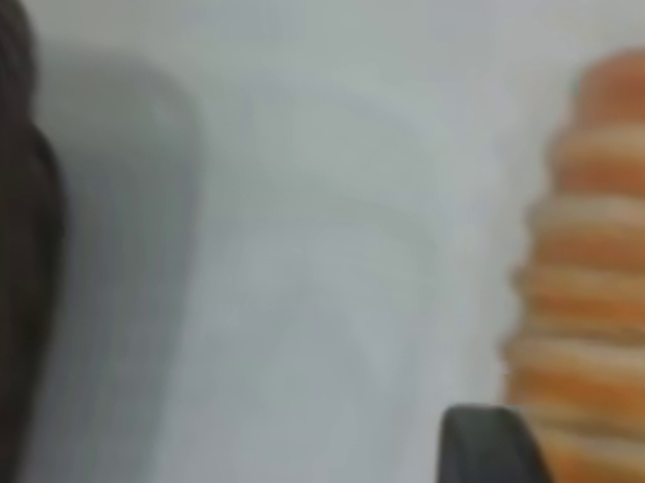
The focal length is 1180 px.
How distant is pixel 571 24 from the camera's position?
30.5 centimetres

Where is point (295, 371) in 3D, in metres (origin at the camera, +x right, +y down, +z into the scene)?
(-0.007, 0.033, 0.305)

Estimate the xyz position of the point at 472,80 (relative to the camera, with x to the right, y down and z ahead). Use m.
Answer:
(0.038, -0.041, 0.308)

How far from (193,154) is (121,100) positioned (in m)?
0.03

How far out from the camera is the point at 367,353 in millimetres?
302

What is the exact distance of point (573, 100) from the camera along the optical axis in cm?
26.3

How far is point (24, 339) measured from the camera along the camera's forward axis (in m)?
0.31

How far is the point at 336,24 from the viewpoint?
1.044 feet

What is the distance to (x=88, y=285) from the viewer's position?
321 mm

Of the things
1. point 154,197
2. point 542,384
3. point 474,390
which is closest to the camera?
point 542,384

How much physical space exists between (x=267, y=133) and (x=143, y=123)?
3.6cm

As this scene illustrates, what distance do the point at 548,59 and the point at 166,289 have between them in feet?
0.38

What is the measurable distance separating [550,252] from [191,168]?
0.11 meters

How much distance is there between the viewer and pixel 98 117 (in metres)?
0.33

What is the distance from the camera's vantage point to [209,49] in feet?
1.07

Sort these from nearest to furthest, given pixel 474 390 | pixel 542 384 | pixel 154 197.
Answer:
1. pixel 542 384
2. pixel 474 390
3. pixel 154 197

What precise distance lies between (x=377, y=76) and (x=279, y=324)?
0.07m

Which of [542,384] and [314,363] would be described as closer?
[542,384]

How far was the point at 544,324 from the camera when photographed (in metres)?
0.26

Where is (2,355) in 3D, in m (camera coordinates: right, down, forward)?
(-0.076, 0.028, 0.280)

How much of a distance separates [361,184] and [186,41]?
6.5cm

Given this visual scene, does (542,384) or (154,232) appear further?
(154,232)
